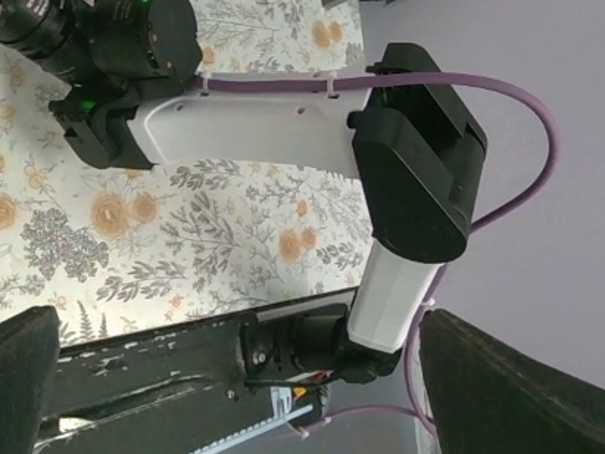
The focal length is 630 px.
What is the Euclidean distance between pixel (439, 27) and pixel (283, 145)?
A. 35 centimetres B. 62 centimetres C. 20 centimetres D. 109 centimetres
B. 62 centimetres
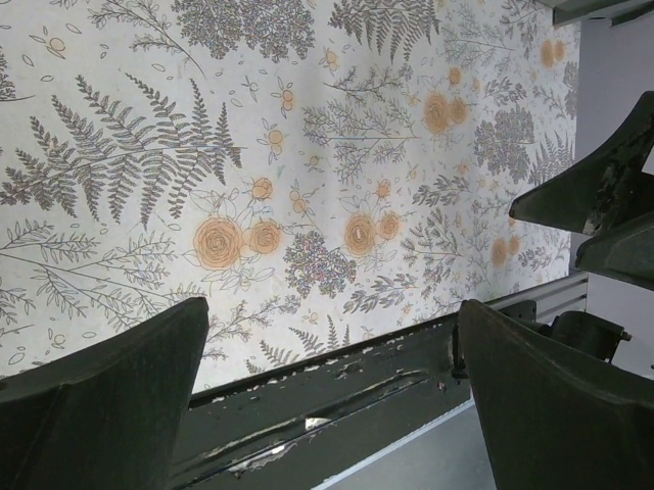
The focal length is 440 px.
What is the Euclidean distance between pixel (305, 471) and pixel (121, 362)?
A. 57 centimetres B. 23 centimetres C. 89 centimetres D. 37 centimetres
D. 37 centimetres
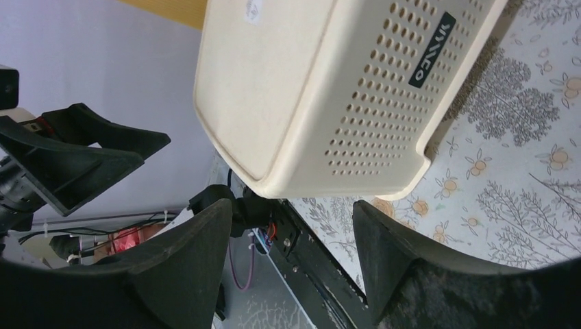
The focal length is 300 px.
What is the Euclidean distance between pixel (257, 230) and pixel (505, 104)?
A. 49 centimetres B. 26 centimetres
A. 49 centimetres
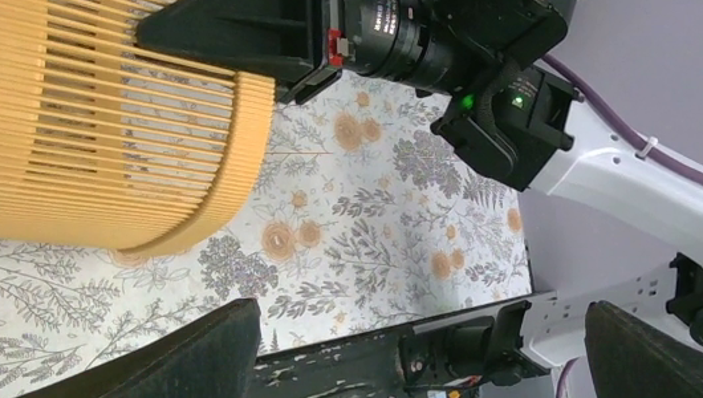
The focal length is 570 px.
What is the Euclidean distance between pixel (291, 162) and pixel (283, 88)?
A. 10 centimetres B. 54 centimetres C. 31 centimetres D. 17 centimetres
C. 31 centimetres
